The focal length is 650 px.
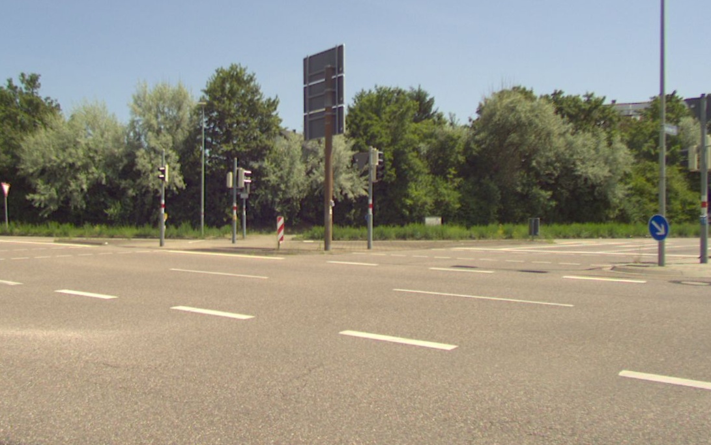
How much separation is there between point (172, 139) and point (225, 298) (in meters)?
29.2

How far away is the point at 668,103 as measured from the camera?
62.2 metres

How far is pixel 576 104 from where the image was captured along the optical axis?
161 ft

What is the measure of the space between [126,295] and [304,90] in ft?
47.4

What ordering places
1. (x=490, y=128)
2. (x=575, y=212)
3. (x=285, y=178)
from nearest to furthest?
(x=285, y=178)
(x=490, y=128)
(x=575, y=212)

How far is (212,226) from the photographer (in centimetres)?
3718

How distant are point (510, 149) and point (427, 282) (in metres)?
34.4

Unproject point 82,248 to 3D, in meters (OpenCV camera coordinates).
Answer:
(-9.32, 0.92, 21.11)

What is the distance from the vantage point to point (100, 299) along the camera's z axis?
964 centimetres

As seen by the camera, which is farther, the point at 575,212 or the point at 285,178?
the point at 575,212

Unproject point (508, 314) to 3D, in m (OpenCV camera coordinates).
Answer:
(1.97, 1.18, 9.13)

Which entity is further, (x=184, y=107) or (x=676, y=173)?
(x=676, y=173)

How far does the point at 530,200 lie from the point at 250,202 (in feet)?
64.9

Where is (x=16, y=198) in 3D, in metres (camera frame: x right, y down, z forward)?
(-21.73, -1.44, 38.91)

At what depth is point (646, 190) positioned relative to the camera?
167 ft

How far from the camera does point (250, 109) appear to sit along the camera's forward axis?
123 feet

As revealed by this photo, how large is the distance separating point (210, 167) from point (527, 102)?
20.4 meters

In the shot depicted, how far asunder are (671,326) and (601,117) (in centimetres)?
4374

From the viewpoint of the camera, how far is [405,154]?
40757mm

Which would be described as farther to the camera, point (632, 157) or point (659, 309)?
point (632, 157)

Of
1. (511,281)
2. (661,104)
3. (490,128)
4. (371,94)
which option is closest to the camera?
(511,281)

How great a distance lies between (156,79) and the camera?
3699 cm

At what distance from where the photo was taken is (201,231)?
33.7 meters
